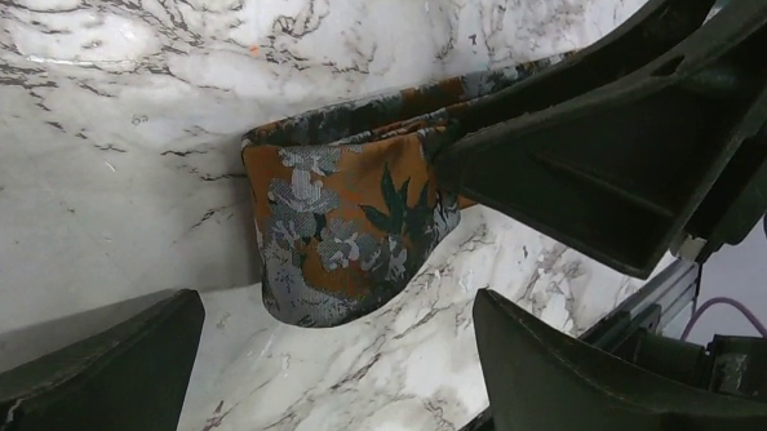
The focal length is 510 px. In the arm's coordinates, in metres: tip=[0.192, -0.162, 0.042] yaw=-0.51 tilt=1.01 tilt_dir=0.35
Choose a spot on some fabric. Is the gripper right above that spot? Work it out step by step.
Fabric: at (353, 210)
Where the gripper would land: (336, 301)
Offset right in the picture ≈ 0.003 m
Offset up in the picture ≈ 0.027 m
Picture right, in the arm's axes = (cos(yaw), sin(yaw)) = (cos(-0.51), sin(-0.51)) = (0.873, -0.488)
Picture up, in the arm's axes = (-sin(yaw), cos(yaw)) = (0.488, 0.873)
Move = offset right × picture right + offset up × picture up = 0.003 × (0.873, -0.488) + 0.027 × (0.488, 0.873) = (0.016, 0.022) m
Target = tip + move = (0.192, -0.162) + (0.016, 0.022) = (0.208, -0.140) m
Length of the move = √(0.016² + 0.022²) = 0.027 m
Lined up (within 0.02 m)? 0.027 ≥ 0.02, so no
